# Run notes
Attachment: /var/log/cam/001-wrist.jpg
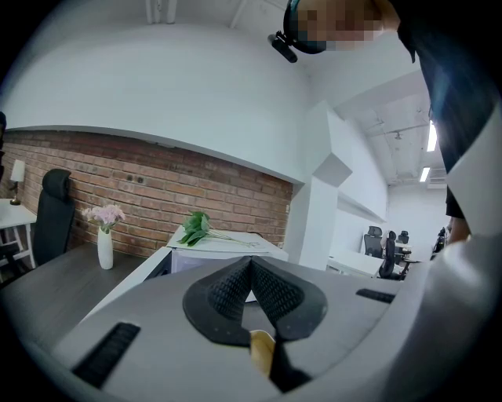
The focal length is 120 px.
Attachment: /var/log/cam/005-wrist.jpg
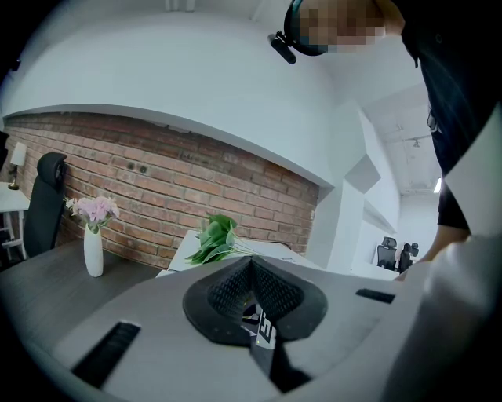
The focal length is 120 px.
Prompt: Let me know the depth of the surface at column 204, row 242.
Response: 19.9 cm

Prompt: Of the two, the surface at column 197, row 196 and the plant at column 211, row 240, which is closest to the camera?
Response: the plant at column 211, row 240

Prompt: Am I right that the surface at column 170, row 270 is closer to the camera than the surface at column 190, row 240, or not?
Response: yes

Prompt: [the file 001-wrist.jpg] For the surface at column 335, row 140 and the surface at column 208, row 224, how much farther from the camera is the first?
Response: 32.9 cm

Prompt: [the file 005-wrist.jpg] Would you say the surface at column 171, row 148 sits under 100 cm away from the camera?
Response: yes

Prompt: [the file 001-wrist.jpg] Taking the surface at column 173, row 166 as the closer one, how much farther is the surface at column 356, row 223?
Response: 111.1 cm

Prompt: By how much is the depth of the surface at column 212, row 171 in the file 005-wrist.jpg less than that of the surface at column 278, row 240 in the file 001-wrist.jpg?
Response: 36.5 cm

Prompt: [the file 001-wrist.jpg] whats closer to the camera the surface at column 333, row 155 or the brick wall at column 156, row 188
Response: the brick wall at column 156, row 188

